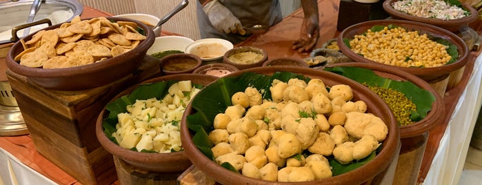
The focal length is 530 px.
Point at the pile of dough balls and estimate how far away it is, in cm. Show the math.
Location: (294, 131)
Edges: (210, 138), (384, 123)
Size in the image = √((384 − 210)² + (138 − 123)²) = 175 px
Real size ≈ 38.7 cm
Depth = focal length × real size ÷ size in the image = 530 × 38.7 ÷ 175 = 117.2 cm
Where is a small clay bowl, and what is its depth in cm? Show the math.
Location: (149, 158)
Edges: (129, 163), (192, 74)
Size in the image = √((192 − 129)² + (163 − 74)²) = 109 px
Real size ≈ 25.8 cm
Depth = focal length × real size ÷ size in the image = 530 × 25.8 ÷ 109 = 125.4 cm
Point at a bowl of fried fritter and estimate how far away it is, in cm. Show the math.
Location: (81, 52)
Edges: (7, 65), (154, 39)
Size in the image = √((154 − 7)² + (65 − 39)²) = 149 px
Real size ≈ 39.1 cm
Depth = focal length × real size ÷ size in the image = 530 × 39.1 ÷ 149 = 139.1 cm
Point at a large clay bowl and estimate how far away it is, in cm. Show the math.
Location: (83, 71)
Edges: (9, 68), (144, 56)
Size in the image = √((144 − 9)² + (68 − 56)²) = 136 px
Real size ≈ 34.4 cm
Depth = focal length × real size ÷ size in the image = 530 × 34.4 ÷ 136 = 134.1 cm
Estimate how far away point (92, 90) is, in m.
1.397
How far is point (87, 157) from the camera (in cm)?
143.0
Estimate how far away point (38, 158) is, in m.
1.604
